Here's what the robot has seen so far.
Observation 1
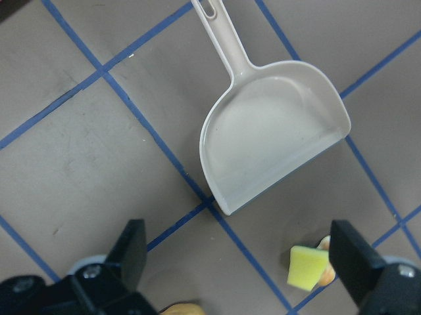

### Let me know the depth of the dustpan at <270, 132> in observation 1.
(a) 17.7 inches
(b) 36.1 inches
(a) 17.7 inches

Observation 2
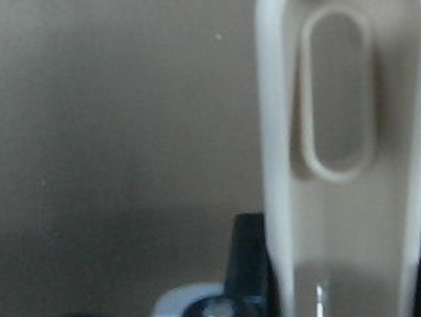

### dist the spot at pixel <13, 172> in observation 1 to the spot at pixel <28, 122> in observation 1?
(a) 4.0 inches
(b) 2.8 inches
(b) 2.8 inches

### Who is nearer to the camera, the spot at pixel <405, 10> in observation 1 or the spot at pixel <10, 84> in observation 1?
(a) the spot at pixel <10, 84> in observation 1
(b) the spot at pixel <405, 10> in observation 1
(a) the spot at pixel <10, 84> in observation 1

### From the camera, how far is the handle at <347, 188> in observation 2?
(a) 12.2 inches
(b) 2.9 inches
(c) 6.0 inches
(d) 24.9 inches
(c) 6.0 inches

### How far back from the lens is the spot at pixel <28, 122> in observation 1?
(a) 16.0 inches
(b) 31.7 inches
(a) 16.0 inches

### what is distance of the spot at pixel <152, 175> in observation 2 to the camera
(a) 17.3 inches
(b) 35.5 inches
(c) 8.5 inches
(c) 8.5 inches

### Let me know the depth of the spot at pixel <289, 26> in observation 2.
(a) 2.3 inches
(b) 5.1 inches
(b) 5.1 inches

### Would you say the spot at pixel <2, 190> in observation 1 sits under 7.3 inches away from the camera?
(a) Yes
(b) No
(b) No

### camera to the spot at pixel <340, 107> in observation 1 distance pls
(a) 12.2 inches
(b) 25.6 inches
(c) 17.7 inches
(c) 17.7 inches

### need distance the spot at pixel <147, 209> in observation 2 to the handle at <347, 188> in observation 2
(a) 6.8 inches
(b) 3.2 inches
(b) 3.2 inches

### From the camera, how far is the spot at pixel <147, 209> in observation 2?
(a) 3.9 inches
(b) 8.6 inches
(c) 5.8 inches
(b) 8.6 inches

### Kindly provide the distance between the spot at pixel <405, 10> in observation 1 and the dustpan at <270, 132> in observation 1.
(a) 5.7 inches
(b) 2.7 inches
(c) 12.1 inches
(c) 12.1 inches

